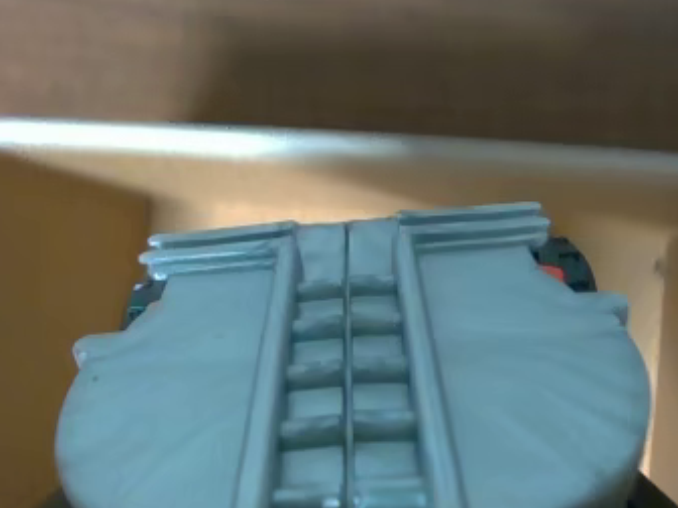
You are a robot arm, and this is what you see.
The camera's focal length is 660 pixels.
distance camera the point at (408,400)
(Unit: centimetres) ~7.0 centimetres.
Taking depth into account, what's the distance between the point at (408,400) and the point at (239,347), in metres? ~0.021 metres.
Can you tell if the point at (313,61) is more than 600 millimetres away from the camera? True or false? False.
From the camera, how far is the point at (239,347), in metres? ~0.077 metres.
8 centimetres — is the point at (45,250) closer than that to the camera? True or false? False.
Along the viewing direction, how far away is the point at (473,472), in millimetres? ~61 millimetres.
